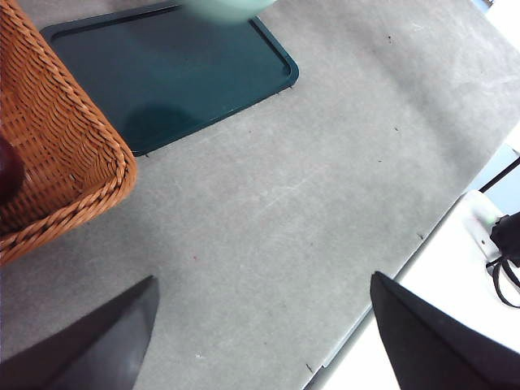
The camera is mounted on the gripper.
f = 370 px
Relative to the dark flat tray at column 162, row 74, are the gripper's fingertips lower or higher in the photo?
In the photo, the gripper's fingertips appear lower than the dark flat tray at column 162, row 74.

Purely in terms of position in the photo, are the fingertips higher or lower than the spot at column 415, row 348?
In the photo, the fingertips appear higher than the spot at column 415, row 348.

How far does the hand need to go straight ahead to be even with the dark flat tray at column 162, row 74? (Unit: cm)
31.7 cm along the approach axis.

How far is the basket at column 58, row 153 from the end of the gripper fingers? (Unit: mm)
roughly 267 mm

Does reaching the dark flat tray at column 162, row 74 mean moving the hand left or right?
Going by the photo, left.

